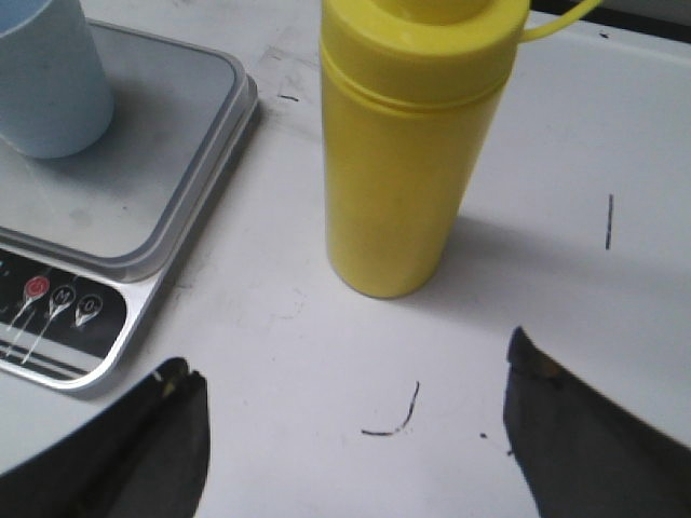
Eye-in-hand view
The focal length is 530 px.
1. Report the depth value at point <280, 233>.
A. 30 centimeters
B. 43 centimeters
A.
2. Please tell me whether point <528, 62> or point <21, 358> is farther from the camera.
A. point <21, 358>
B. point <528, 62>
B.
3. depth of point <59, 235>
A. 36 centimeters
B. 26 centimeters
B.
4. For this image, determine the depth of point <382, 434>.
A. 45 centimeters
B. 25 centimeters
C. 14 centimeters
B.
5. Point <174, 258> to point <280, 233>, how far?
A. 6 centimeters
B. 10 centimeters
A.
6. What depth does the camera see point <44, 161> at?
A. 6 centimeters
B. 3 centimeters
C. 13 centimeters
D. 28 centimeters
D.
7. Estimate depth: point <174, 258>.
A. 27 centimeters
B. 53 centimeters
A.
